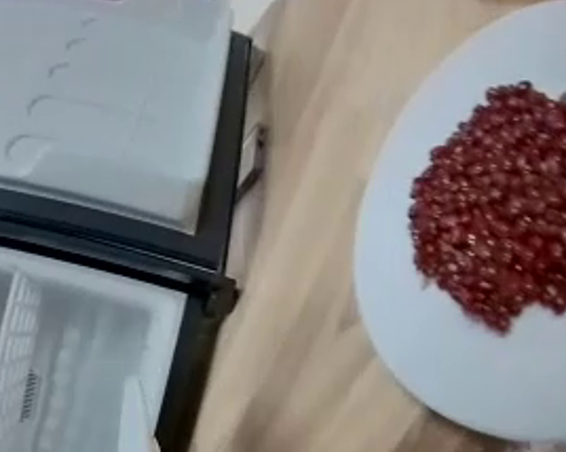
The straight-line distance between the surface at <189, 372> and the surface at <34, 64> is 39 cm.
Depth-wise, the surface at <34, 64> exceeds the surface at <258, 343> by 6 cm.
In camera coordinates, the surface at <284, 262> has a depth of 26 cm.
